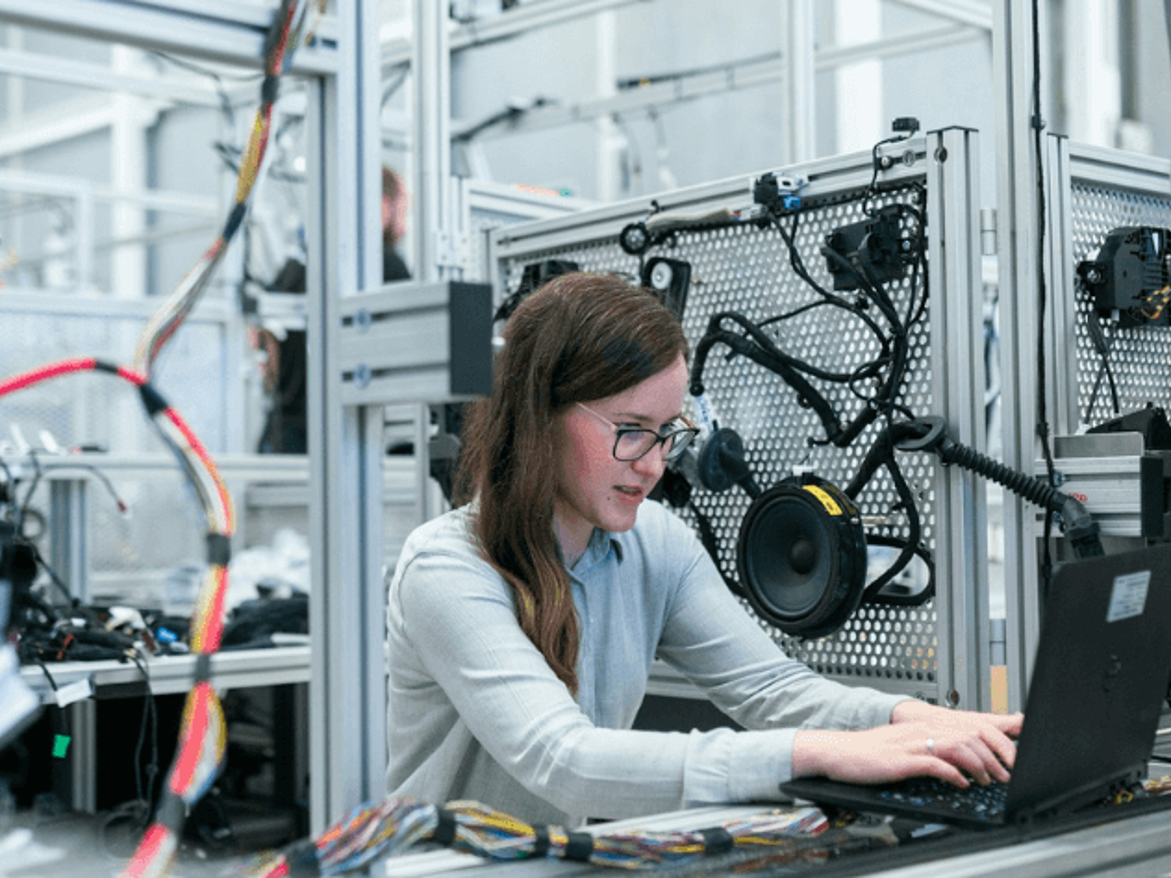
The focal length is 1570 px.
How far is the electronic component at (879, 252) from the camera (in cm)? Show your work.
Opposite edges: (822, 255), (923, 220)
Real size ≈ 10.8 cm
Size in pixels = √((923 − 822)² + (255 − 220)²) = 107 px
Distance from the camera = focal length × real size / size in pixels = 1570 × 10.8 / 107 = 158.5 cm
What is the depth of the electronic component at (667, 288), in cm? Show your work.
Opposite edges: (680, 259), (680, 320)
Real size ≈ 7.2 cm
Size in pixels = 320 − 259 = 61 px
Distance from the camera = focal length × real size / size in pixels = 1570 × 7.2 / 61 = 185.3 cm
